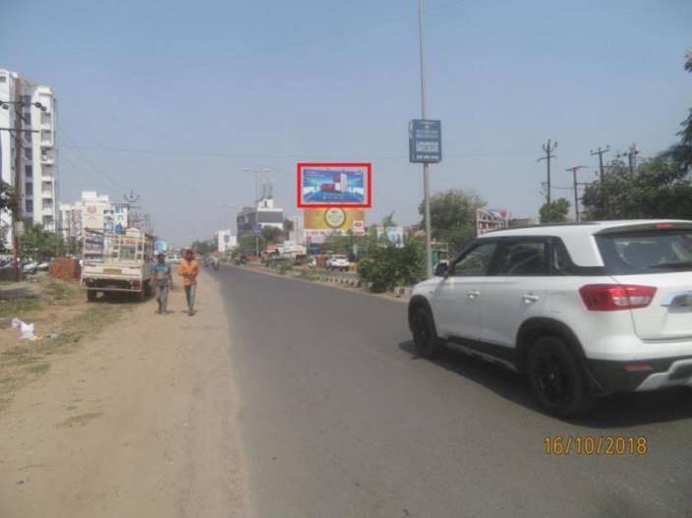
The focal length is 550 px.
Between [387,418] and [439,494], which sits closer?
[439,494]

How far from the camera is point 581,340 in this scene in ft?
15.1

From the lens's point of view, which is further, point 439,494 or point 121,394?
point 121,394

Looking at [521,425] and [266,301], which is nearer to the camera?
[521,425]

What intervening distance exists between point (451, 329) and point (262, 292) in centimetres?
1758

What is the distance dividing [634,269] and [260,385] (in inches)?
169

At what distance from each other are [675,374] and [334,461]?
285 cm

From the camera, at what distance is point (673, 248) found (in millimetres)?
4836

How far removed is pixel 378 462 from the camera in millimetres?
4168

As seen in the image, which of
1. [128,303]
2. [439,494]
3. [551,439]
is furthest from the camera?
[128,303]

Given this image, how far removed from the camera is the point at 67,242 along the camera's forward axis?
60.8 meters

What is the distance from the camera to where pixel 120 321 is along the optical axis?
13273 millimetres

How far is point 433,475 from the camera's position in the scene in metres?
3.91

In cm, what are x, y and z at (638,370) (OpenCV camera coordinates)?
(233, 89, 437)

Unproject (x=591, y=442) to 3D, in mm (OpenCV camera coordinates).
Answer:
(1967, 1474, 4395)

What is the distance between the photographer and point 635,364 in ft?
14.3

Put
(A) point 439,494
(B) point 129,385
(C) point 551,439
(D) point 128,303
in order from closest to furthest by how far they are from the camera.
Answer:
1. (A) point 439,494
2. (C) point 551,439
3. (B) point 129,385
4. (D) point 128,303

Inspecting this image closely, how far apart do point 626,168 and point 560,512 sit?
115 ft

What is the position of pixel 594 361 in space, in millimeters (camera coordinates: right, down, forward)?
(2044, 842, 4512)

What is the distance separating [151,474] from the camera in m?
4.05

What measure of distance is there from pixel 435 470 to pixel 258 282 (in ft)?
95.3

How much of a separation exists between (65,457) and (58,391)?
7.60 feet

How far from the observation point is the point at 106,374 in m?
7.37
